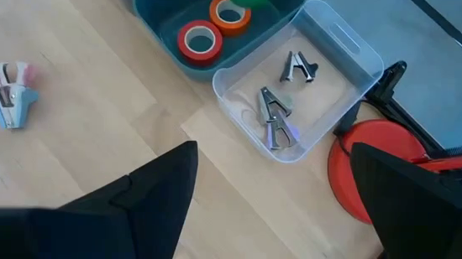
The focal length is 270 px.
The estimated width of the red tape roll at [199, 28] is 61 millimetres.
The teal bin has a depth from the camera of 392 millimetres.
